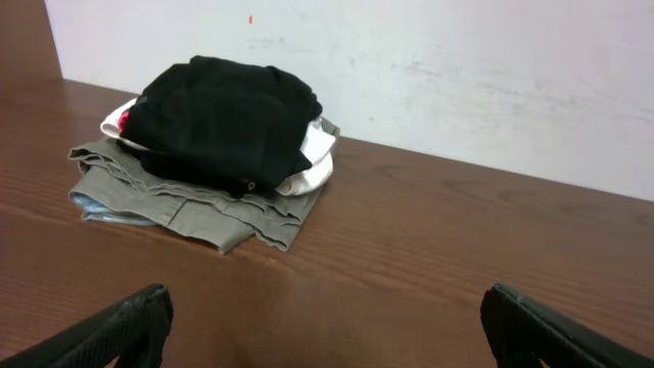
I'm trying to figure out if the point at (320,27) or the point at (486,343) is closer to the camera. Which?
Checking the point at (320,27) against the point at (486,343), the one with less depth is the point at (486,343).
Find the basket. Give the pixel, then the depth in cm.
This photo doesn't show any basket.
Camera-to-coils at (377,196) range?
The camera can't see the coils from here.
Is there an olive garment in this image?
yep
